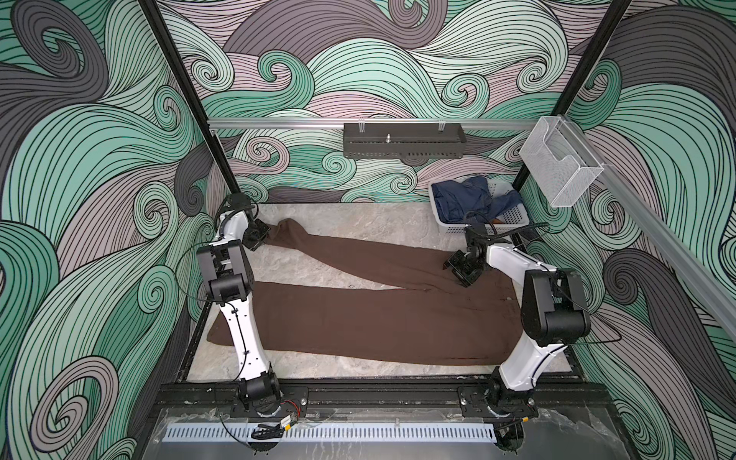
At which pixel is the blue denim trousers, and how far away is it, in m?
(468, 200), 1.148 m
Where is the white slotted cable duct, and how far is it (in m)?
(220, 431), 0.704 m
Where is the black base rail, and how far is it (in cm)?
(503, 394), 64.9 cm
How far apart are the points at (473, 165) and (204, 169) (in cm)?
103.4
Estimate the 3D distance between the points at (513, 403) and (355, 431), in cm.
40.0
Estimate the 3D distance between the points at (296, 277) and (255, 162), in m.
0.50
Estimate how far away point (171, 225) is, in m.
0.83
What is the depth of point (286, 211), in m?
1.23
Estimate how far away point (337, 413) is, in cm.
73.4
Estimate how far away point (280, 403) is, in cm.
73.1
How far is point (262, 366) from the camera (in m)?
0.65
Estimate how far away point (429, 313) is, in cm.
91.6
